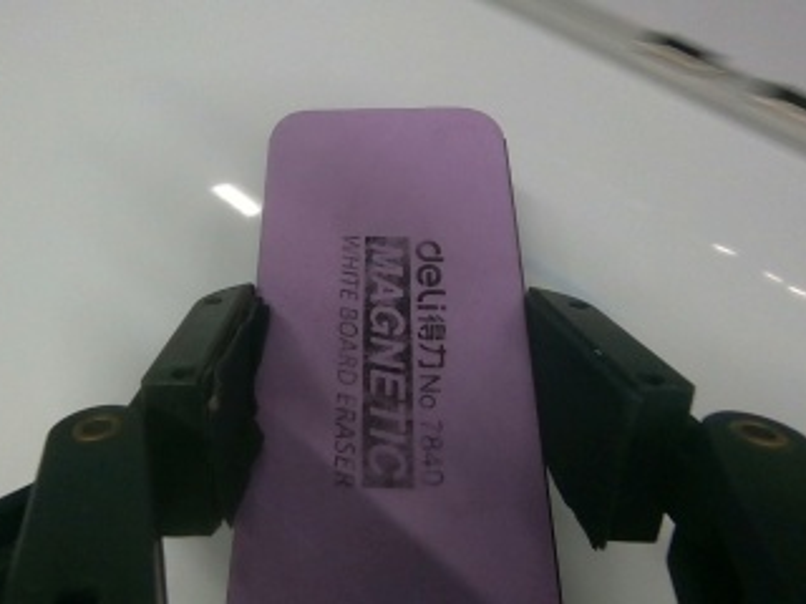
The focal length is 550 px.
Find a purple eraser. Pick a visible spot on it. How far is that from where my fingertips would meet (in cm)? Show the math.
Where the fingertips would meet: at (377, 333), depth ≈ 11.2 cm
Purple eraser: at (396, 509), depth ≈ 7.6 cm
Ahead = object depth − fingertip depth = 7.6 − 11.2 = -3.6 cm
Right of the fingertips ≈ 0.0 cm
Down from the fingertips ≈ 2.3 cm
Straight-line distance = √(ahead² + right² + down²) = √((-3.6)² + 0.0² + 2.3²) = 4.3 cm
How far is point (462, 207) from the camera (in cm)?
9.4
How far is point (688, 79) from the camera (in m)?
0.157
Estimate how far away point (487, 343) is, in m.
0.085
